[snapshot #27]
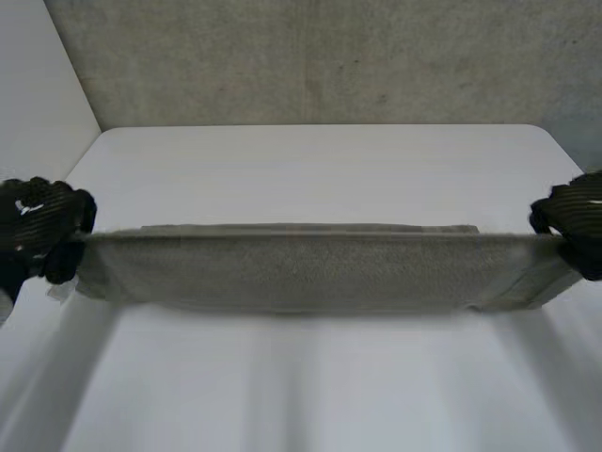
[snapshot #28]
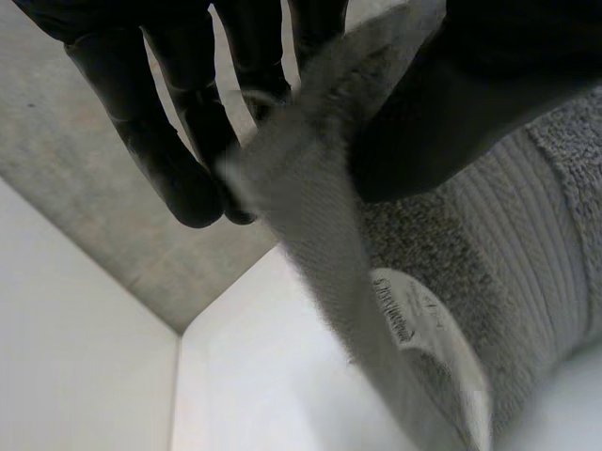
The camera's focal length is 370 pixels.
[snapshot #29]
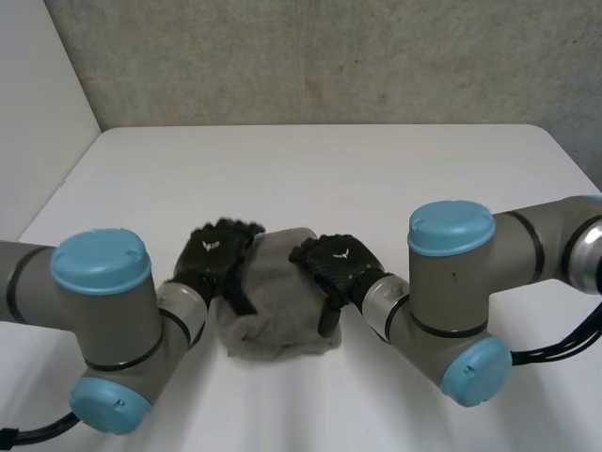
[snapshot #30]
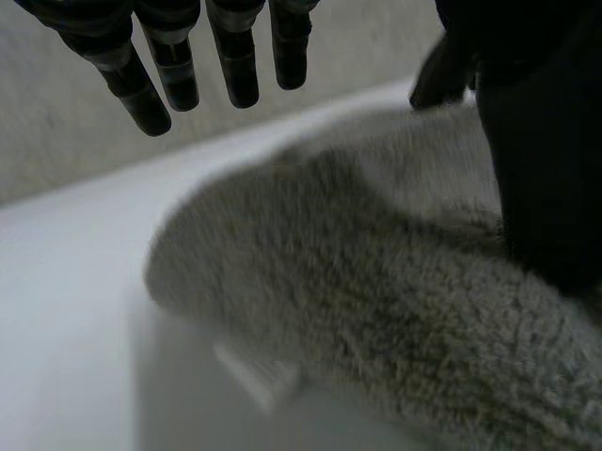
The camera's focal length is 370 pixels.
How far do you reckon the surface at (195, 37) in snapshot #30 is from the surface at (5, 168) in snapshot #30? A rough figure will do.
around 36 cm
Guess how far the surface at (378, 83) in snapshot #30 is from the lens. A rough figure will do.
around 80 cm
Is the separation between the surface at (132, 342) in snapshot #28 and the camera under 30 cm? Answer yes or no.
no
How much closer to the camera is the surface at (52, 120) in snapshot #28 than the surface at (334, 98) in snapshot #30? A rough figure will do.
13 cm
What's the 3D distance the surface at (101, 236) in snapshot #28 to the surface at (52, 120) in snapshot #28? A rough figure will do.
around 21 cm
